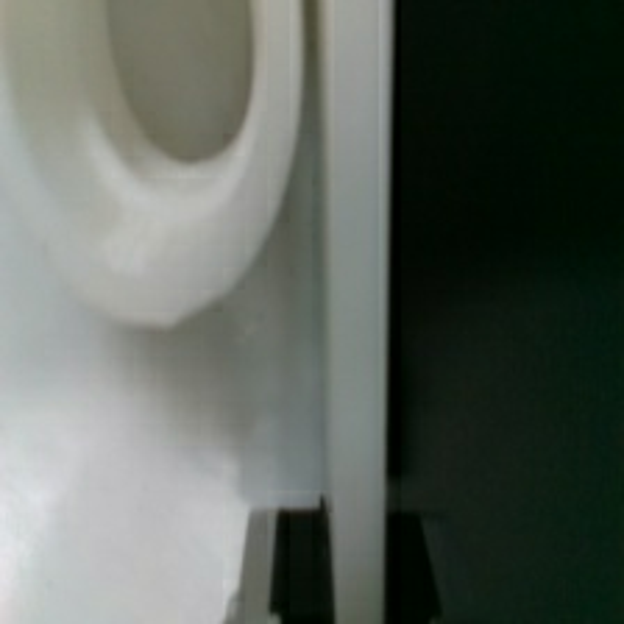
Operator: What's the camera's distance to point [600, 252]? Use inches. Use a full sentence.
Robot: From the lens, point [600, 252] is about 3.4 in away.
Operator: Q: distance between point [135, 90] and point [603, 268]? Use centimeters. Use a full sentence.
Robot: Measured point to point, point [135, 90] and point [603, 268] are 8.9 cm apart.
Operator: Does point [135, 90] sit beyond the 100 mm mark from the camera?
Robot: Nope.
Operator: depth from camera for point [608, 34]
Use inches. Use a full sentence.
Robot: The z-distance from the camera to point [608, 34] is 3.0 in.
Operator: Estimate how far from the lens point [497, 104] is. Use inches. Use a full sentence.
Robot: In camera coordinates, point [497, 104] has a depth of 3.1 in.
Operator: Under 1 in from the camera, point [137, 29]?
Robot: Nope.
